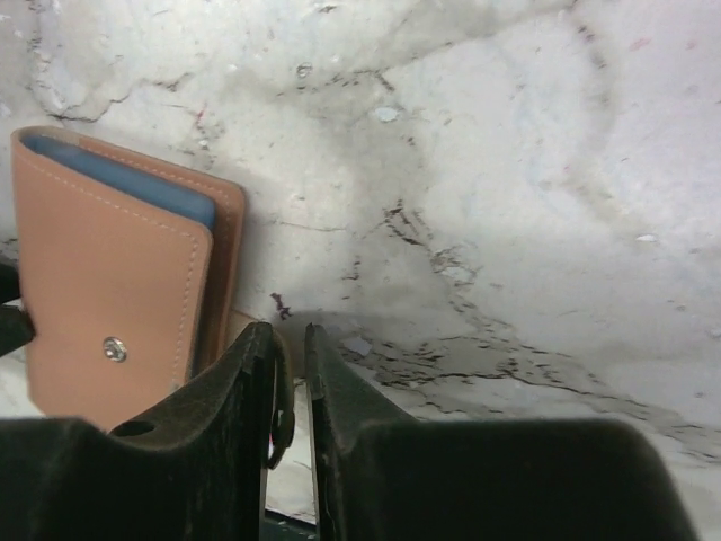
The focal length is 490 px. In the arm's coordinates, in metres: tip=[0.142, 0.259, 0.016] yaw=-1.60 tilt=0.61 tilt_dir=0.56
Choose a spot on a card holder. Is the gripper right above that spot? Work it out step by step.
Card holder: pixel (125, 265)
Going straight down, the gripper lands at: (294, 328)
Gap right in the picture ≈ -0.043 m
Gap up in the picture ≈ 0.024 m
Picture right, in the arm's axes = (cos(yaw), sin(yaw)) = (cos(-1.60), sin(-1.60)) = (-0.029, -1.000)
Picture up, in the arm's axes = (-sin(yaw), cos(yaw)) = (1.000, -0.029)
Move = gap right × picture right + gap up × picture up = -0.043 × (-0.029, -1.000) + 0.024 × (1.000, -0.029) = (0.025, 0.042) m
Target = tip + move = (0.142, 0.259) + (0.025, 0.042) = (0.167, 0.301) m
Length of the move = √(0.025² + 0.042²) = 0.049 m
Lined up (within 0.02 m)? 0.049 ≥ 0.02, so no
